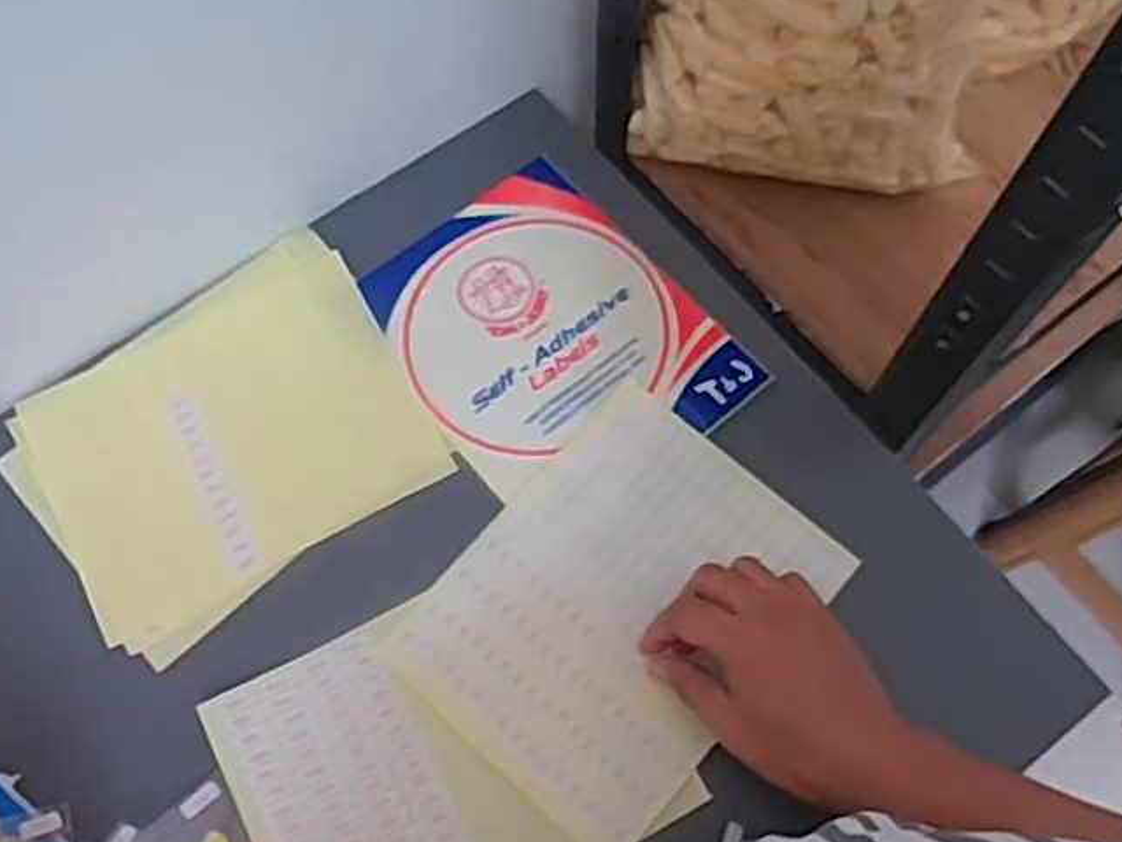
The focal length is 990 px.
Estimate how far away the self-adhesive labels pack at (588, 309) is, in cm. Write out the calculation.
Edge pixels: (527, 164), (715, 431)
True span ≈ 19.1 cm
Span in pixels = sqrt((715 - 527)^2 + (431 - 164)^2) = 327 px
Distance = focal length * true span / span in pixels = 990 * 19.1 / 327 = 57.8 cm
